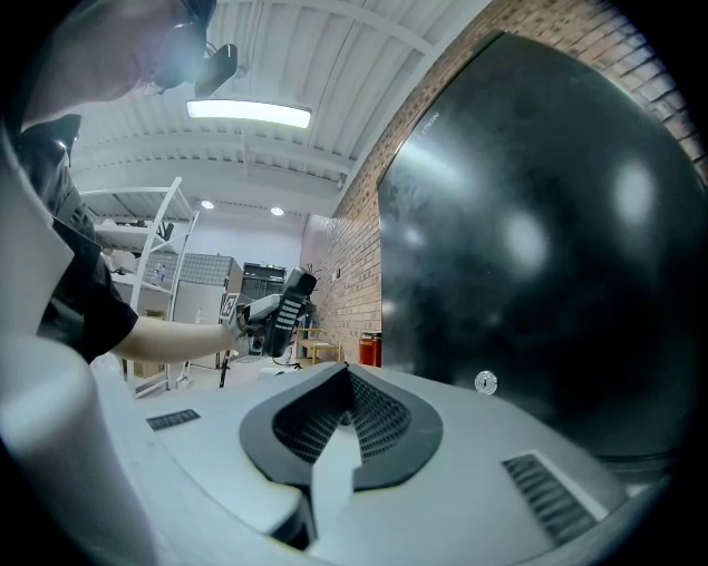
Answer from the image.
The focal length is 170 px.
Ranking pixel (239,285) and pixel (240,207) by depth, the farther comes out as pixel (240,207).
From where the picture was taken, pixel (339,253) is about 1.85 m away.
The camera sees pixel (235,377) at a depth of 1.94 m.
The additional distance from the camera to pixel (322,249), beyond pixel (321,178), is 0.51 m.
Between pixel (321,178) and pixel (235,377), the distance is 3.12 m.
The estimated distance from pixel (449,281) to pixel (322,249) is 2.64 m.
